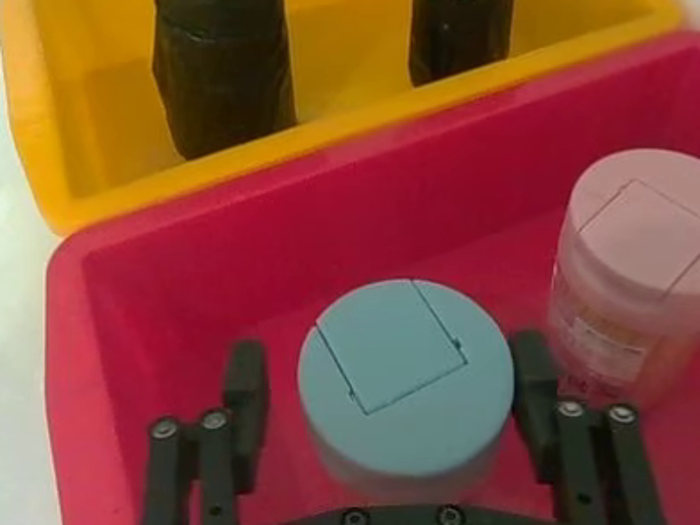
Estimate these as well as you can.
pixel of the pink-lidded jar ... <656, 249>
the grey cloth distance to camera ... No grey cloth in this image.
